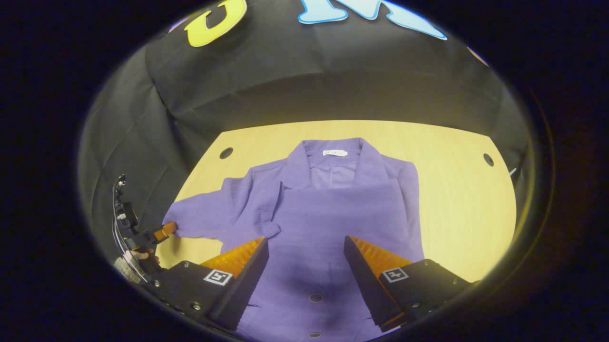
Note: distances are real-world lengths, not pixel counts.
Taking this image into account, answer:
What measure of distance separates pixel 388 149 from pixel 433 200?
0.585 feet

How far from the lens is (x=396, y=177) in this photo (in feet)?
0.834

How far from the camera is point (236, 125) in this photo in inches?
22.74

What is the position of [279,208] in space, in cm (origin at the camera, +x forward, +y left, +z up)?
(28.6, 4.9, -7.5)

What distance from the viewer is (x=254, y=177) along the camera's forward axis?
368 millimetres

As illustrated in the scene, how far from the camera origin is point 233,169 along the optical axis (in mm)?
424

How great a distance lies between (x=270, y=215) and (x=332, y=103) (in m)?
0.379

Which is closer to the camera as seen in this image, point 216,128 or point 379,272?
point 379,272

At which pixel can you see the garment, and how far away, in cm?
[328,223], 24.2 cm

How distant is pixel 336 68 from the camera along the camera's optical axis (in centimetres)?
28.4

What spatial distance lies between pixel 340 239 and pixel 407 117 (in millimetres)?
430

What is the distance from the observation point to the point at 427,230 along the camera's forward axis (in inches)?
7.30

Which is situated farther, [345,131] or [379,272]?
[345,131]

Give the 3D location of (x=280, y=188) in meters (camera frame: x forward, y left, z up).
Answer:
(0.299, 0.049, -0.031)

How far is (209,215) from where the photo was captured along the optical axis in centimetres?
31.9

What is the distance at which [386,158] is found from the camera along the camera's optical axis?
29.5 cm

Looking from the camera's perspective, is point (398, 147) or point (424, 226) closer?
point (424, 226)

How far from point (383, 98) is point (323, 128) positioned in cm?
21.3
